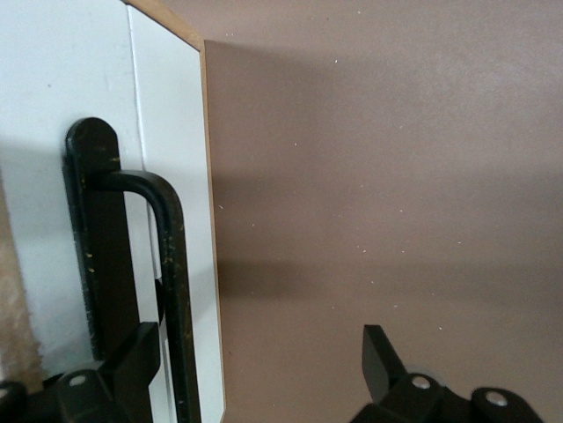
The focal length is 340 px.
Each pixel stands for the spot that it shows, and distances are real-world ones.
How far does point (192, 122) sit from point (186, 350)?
0.528 ft

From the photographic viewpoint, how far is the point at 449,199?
27.4cm

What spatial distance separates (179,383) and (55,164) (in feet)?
0.351

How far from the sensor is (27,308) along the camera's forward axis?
0.112m

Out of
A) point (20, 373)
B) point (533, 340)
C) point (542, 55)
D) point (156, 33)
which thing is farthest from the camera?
point (533, 340)

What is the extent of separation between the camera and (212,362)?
0.985 ft

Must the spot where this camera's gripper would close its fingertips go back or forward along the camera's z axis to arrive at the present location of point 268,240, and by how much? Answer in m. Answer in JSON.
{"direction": "forward", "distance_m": 0.135}

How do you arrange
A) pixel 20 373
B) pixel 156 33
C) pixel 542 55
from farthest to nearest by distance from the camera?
pixel 542 55 → pixel 156 33 → pixel 20 373

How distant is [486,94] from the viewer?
254 mm

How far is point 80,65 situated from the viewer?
13.4cm

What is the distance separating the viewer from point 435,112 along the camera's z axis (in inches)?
10.27

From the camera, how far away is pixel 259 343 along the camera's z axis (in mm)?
324

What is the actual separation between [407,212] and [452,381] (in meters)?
0.166

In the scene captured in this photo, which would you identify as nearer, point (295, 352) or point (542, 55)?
point (542, 55)

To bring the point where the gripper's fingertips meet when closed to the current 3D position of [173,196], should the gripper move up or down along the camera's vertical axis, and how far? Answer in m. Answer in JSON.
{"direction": "up", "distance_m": 0.070}

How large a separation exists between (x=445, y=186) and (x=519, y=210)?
6.2 cm

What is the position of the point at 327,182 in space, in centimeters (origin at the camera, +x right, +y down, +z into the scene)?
(3.6, -2.7, 28.2)

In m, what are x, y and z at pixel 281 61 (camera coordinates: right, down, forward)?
(-0.002, -0.120, 0.265)

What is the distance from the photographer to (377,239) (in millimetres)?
288

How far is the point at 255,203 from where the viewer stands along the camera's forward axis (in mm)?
293

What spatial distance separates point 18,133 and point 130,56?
7.9 centimetres

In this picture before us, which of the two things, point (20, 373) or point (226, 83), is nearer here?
point (20, 373)

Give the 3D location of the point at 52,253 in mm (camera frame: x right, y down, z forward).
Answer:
(-84, 14, 122)

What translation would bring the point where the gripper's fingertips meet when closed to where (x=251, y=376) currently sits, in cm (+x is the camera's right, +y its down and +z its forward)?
(-2.2, 9.6, 16.9)

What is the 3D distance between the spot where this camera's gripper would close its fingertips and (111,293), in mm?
73

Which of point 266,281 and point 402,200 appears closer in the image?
point 402,200

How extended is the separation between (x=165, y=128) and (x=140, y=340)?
0.128m
